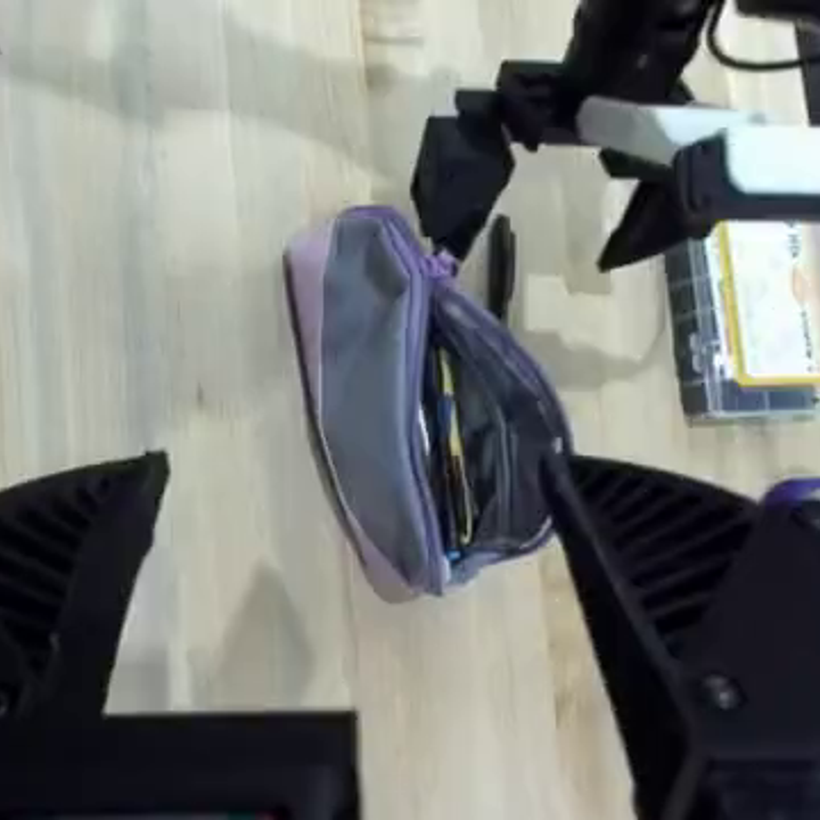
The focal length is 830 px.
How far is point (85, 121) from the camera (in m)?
0.463
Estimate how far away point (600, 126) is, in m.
0.385
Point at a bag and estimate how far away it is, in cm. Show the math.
Pixel: (481, 422)
Opposite edges: (339, 217), (496, 561)
Size in pixels = sqrt((496 - 339)^2 + (561 - 217)^2) = 378 px
Physical size: about 21.2 cm
Depth = focal length * physical size / size in pixels = 830 * 21.2 / 378 = 46.6 cm
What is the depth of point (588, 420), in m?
0.563
